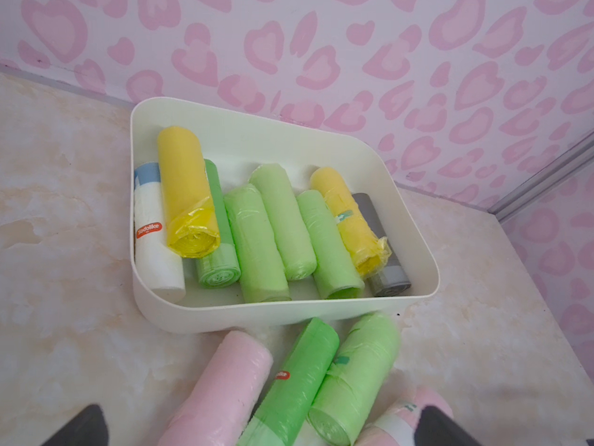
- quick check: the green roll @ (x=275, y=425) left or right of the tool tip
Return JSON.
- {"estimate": "right"}
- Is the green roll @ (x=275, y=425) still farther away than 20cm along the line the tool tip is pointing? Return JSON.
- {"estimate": false}
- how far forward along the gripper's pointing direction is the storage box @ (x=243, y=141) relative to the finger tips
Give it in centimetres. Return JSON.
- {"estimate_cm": 39.2}
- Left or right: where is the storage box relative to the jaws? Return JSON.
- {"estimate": "left"}
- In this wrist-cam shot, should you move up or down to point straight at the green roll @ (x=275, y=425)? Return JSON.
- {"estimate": "down"}
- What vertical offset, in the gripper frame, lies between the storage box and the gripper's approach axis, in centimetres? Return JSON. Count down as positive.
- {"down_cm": -0.5}
